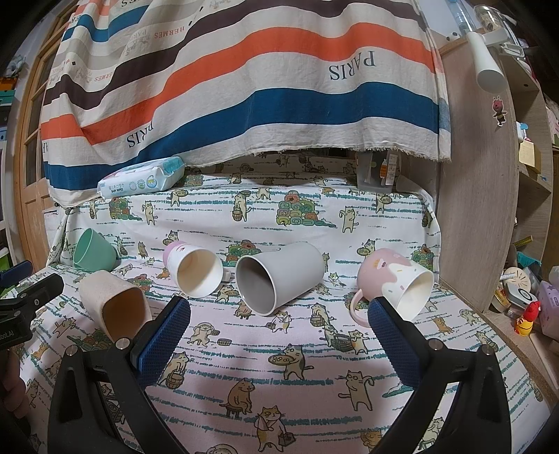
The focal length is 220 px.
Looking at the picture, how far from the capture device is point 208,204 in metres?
0.38

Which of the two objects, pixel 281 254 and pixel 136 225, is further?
pixel 136 225

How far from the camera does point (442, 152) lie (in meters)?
0.29

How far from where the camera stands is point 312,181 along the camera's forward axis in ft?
1.48

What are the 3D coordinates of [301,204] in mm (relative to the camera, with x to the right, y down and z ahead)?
(40, -57, 383)

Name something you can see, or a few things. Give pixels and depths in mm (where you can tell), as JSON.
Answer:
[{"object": "beige cup", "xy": [115, 304]}, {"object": "grey mug", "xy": [280, 279], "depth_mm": 252}, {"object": "pink mug", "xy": [395, 283], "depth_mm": 231}]

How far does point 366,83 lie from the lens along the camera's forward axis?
267 mm

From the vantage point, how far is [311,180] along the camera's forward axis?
454 mm

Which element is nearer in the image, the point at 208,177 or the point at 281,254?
the point at 281,254

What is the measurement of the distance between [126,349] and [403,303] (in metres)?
0.32

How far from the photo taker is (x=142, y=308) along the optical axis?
22.8 centimetres

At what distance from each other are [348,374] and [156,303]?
283 millimetres

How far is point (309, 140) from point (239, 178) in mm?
187

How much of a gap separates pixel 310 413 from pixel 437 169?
19.07 inches

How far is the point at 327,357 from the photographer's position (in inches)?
7.94

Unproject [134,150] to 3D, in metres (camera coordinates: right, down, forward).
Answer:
(-0.391, -0.230, 0.449)

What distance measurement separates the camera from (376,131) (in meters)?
0.29

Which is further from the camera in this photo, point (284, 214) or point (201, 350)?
point (284, 214)
